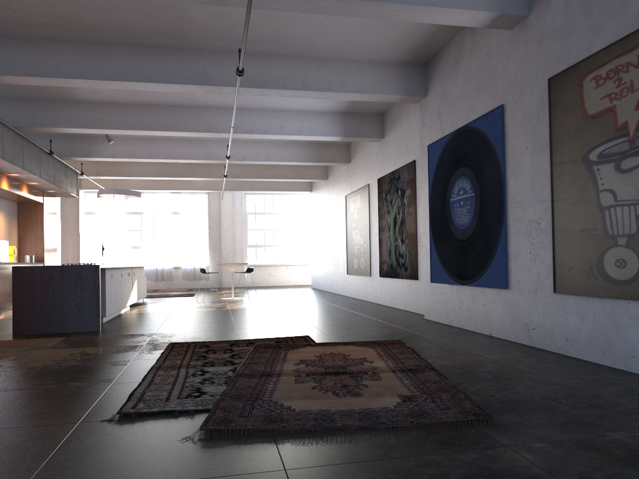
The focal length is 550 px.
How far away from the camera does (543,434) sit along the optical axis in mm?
2922

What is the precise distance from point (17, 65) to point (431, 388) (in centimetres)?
688

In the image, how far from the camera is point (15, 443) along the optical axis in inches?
116

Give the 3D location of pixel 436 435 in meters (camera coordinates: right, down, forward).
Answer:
(0.50, 0.98, 2.95)

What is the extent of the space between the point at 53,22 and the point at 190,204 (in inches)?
589

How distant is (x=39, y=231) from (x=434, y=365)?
11267 millimetres

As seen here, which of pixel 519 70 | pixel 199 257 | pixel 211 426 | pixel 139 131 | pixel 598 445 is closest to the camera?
pixel 598 445

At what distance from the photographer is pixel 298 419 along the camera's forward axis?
3200mm

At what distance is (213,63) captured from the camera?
787 cm

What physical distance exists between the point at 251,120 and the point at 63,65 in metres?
3.95

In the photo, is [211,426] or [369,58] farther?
[369,58]

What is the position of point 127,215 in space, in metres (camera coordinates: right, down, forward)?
(-8.24, -1.38, 21.13)

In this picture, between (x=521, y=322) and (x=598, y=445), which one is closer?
(x=598, y=445)

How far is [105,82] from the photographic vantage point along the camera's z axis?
7612 millimetres

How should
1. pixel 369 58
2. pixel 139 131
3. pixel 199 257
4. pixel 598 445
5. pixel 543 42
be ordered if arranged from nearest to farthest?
pixel 598 445, pixel 543 42, pixel 369 58, pixel 139 131, pixel 199 257

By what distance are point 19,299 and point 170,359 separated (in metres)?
3.75

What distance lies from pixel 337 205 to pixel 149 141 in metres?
5.33

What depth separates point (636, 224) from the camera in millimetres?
4347

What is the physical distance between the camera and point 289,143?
13938 mm

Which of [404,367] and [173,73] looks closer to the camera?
[404,367]

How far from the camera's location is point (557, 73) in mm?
5288

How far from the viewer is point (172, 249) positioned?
21485 millimetres

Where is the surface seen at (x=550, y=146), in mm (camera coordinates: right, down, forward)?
(2038, -1035, 5425)
